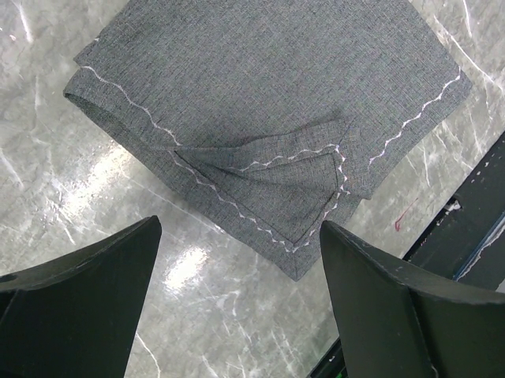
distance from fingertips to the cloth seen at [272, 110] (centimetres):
14.6
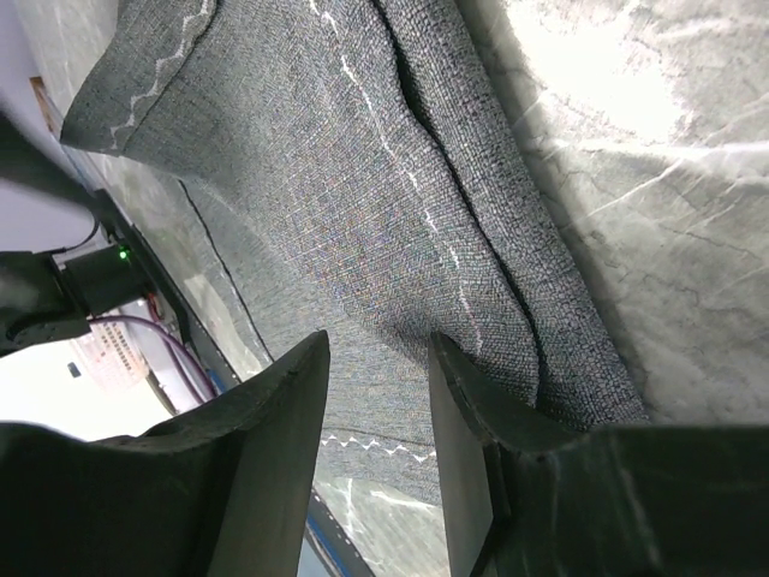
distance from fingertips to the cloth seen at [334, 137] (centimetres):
6.5
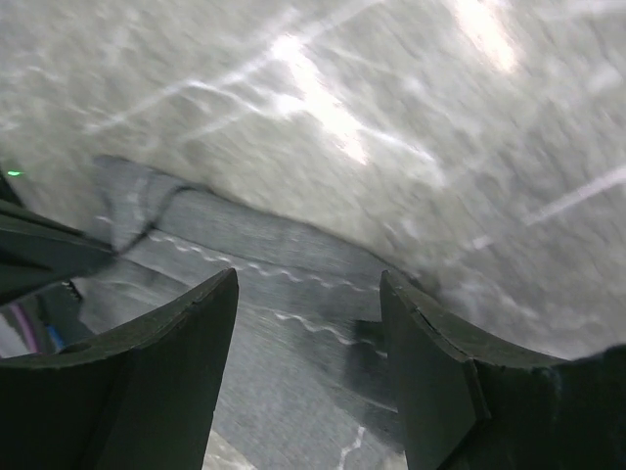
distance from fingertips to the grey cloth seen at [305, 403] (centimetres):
14.6
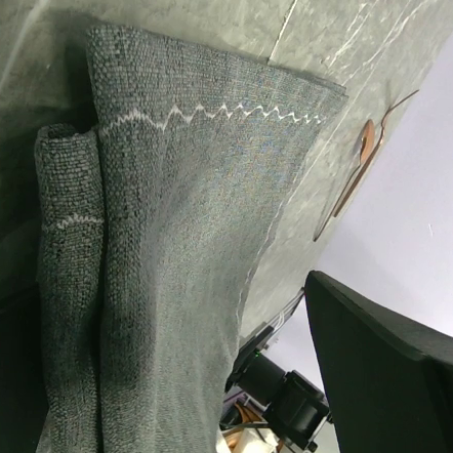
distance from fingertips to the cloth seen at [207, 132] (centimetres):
5.5
